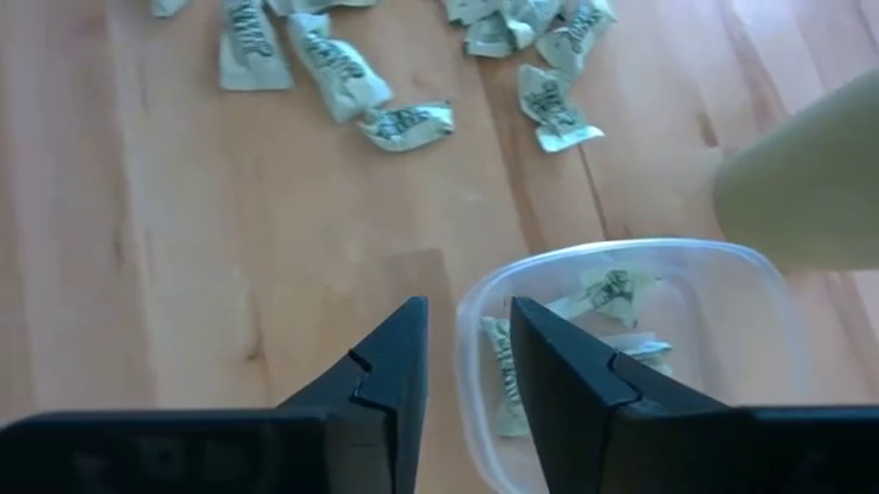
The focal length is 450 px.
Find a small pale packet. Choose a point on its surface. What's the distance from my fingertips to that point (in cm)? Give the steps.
Where the fingertips would meet: at (479, 321), depth ≈ 10.9 cm
Small pale packet: at (407, 128), depth ≈ 21.9 cm
Ahead = object depth - fingertip depth = 21.9 - 10.9 = 11.0 cm
Right of the fingertips ≈ -2.5 cm
Down from the fingertips ≈ -7.5 cm
Distance = √(ahead² + right² + down²) = √(11.0² + (-2.5)² + (-7.5)²) = 13.5 cm
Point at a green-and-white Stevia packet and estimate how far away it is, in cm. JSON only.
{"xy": [566, 45], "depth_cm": 24.1}
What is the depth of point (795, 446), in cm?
3.6
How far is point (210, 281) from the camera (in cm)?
19.9
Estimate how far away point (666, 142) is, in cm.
25.1
